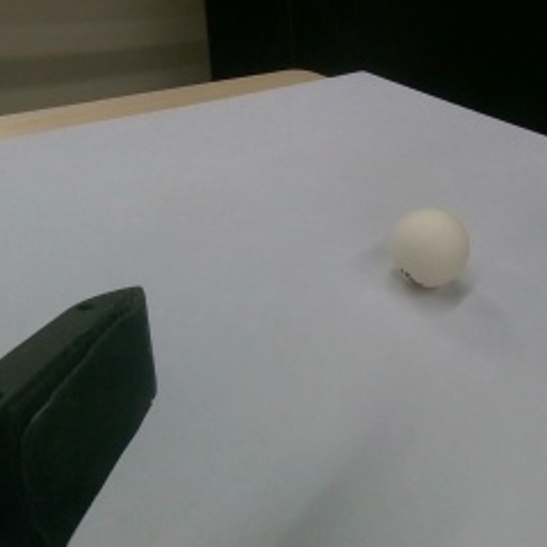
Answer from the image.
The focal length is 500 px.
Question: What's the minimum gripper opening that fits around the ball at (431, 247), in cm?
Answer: 3.9 cm

